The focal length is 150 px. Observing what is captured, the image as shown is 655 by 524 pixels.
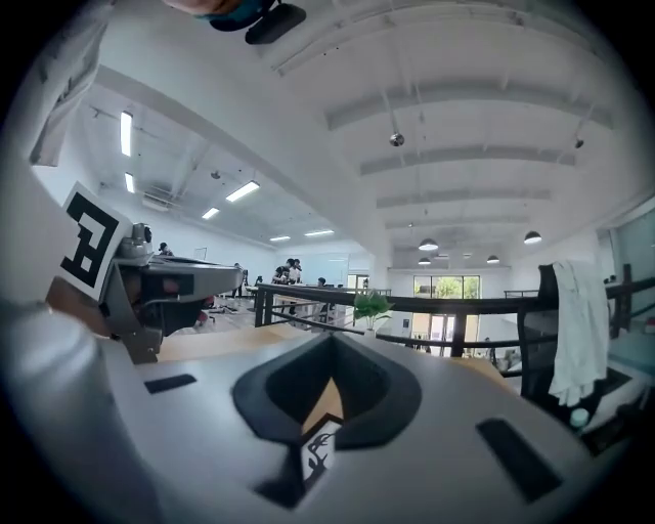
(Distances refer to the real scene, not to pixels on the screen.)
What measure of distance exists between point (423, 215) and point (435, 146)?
8.337 ft

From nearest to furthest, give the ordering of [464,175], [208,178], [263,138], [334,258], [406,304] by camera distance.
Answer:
[406,304] → [263,138] → [464,175] → [208,178] → [334,258]

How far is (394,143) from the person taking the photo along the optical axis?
162.0 cm

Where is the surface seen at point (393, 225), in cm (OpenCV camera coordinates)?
(224.4, -113.9, 525.7)

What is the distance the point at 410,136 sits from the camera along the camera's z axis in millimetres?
2208

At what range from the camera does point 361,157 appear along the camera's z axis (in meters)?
2.943

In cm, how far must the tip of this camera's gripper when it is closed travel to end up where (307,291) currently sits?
107.8

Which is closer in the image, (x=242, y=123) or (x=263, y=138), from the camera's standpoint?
(x=242, y=123)

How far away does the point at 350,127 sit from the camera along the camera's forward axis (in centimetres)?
221.0

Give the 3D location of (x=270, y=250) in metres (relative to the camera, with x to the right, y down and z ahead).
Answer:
(-2.725, -0.329, 6.746)

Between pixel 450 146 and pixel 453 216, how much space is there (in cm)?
274.3

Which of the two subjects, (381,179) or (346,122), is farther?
(381,179)

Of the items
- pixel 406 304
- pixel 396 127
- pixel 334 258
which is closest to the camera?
pixel 406 304

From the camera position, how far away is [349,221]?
3109 millimetres

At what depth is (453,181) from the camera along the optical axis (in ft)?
9.839

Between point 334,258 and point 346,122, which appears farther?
point 334,258

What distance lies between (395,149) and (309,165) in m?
1.964

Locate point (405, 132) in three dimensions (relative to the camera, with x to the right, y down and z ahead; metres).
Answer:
(1.330, -2.219, 2.142)

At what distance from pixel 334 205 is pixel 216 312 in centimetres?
380.9

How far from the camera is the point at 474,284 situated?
444.3 cm

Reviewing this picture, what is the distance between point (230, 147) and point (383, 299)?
171.2 centimetres

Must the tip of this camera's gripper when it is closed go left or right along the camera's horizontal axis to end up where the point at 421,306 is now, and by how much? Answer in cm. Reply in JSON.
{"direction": "right", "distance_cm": 50.0}

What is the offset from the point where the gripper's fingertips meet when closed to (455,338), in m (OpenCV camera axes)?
(0.662, 0.370, 0.517)

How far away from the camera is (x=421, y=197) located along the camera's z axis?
385.3 centimetres

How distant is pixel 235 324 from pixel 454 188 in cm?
625.6

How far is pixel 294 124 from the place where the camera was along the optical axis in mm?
1569

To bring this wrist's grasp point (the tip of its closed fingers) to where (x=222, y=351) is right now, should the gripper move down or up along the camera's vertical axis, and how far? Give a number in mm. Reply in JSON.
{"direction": "down", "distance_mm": 319}
